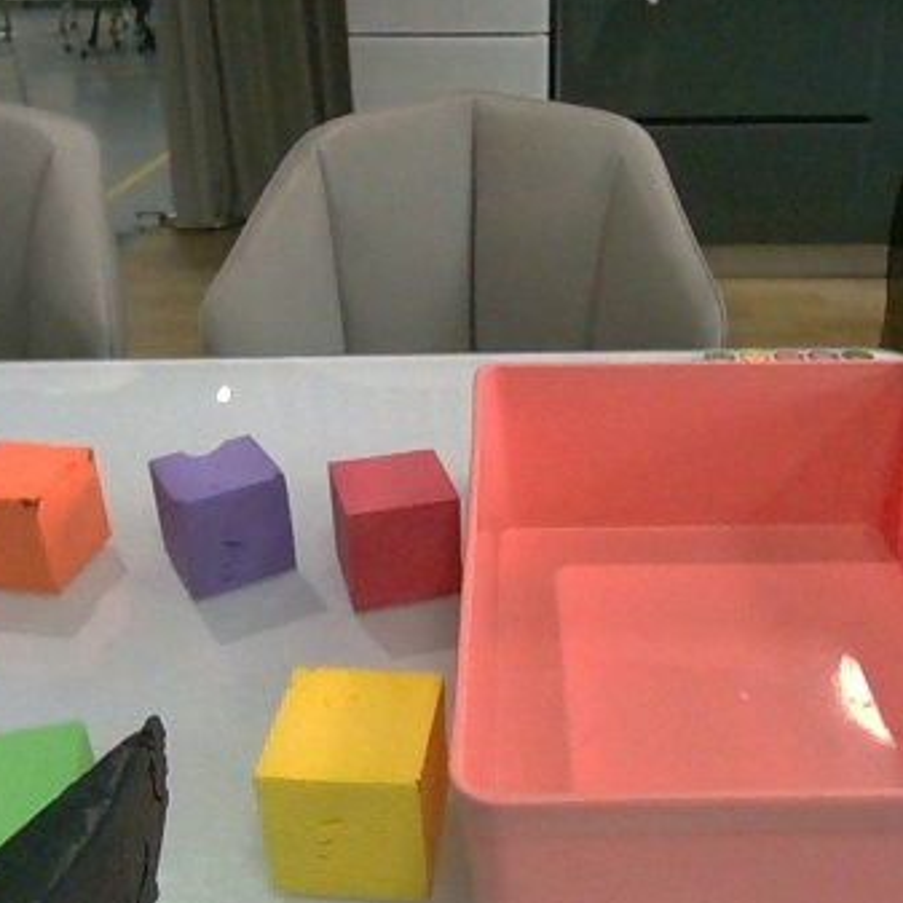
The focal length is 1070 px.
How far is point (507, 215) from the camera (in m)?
1.045
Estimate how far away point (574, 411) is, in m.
0.593
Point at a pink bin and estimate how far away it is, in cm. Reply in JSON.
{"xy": [783, 633], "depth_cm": 53.7}
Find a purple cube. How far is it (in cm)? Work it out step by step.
Location: (223, 507)
Edges: (210, 453), (243, 585)
Span in the image = sqrt((243 - 210)**2 + (585 - 453)**2) = 136 px
Actual span ~ 7.5 cm
Depth = focal length * actual span / span in the image = 1070 * 7.5 / 136 = 59.0 cm
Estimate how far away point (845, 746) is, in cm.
46.8
